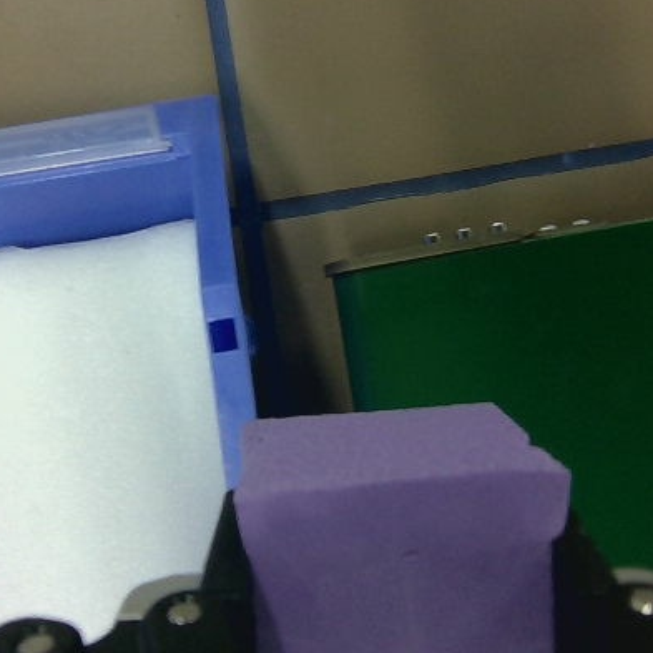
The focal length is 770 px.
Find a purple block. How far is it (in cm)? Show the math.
Position in the image: (397, 529)
Edge pixels: (240, 528), (562, 528)
Span in pixels = 562 − 240 = 322 px
Actual span ≈ 5.5 cm
Distance = focal length × actual span ÷ span in pixels = 770 × 5.5 ÷ 322 = 13.2 cm
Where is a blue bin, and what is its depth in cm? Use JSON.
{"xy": [102, 175], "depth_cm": 31.5}
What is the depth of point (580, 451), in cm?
30.9
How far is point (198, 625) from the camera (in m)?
0.11
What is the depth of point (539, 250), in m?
0.32
